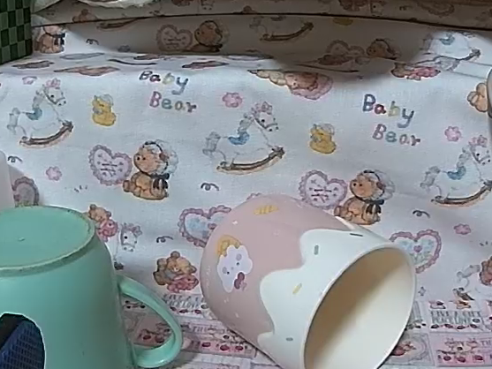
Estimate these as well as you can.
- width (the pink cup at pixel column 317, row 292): 7.5 cm
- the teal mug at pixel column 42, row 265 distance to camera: 20.6 cm
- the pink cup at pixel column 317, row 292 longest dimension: 11.6 cm
